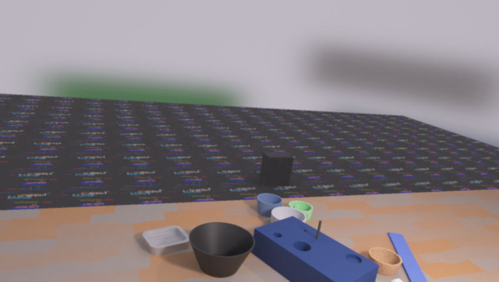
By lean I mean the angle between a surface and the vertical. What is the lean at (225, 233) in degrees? 23
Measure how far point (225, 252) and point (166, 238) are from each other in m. 0.113
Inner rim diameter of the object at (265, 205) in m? 0.054
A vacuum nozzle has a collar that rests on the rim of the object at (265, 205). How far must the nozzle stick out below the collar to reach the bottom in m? 0.030
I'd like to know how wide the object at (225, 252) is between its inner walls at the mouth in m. 0.106
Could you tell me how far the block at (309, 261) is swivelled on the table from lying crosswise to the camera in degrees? 49
